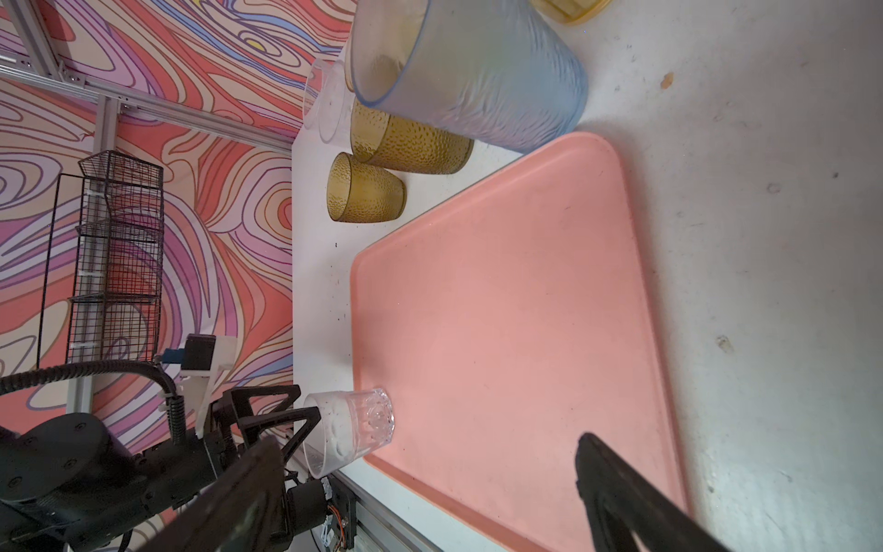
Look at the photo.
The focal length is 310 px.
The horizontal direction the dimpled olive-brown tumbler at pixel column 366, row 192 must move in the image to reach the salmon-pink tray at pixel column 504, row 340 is right.
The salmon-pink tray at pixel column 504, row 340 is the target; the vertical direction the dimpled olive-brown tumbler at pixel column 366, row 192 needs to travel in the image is down.
